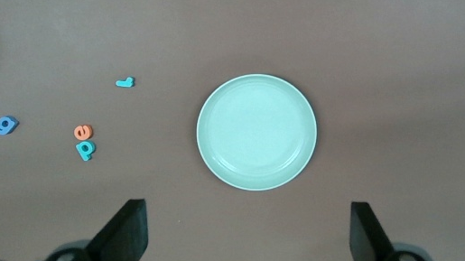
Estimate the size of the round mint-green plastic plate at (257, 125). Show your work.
True span: about 19.8 cm
Edge pixels: (197, 132), (316, 132)
Apparent span = 316 - 197 = 119 px
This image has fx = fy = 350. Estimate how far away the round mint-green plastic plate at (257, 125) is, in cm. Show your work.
Distance = focal length * true span / apparent span = 350 * 19.8 / 119 = 58.2 cm
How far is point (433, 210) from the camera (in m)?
0.634
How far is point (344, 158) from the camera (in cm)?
61.5
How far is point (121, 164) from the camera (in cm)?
59.6
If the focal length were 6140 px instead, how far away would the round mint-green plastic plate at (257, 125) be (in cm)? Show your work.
Distance = focal length * true span / apparent span = 6140 * 19.8 / 119 = 1021.6 cm
